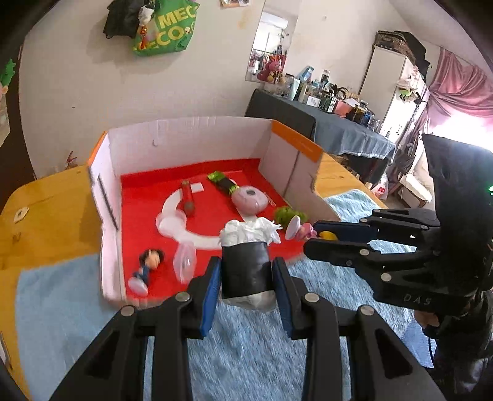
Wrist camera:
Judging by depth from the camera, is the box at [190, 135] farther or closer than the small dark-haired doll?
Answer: farther
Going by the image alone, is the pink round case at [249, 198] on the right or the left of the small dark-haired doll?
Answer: right
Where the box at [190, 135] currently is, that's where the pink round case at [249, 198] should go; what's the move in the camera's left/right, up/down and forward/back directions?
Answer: left: 3.5 in, up: 3.9 in, forward: 0.1 in
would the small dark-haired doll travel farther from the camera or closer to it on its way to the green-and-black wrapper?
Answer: farther
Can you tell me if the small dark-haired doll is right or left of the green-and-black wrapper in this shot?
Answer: left
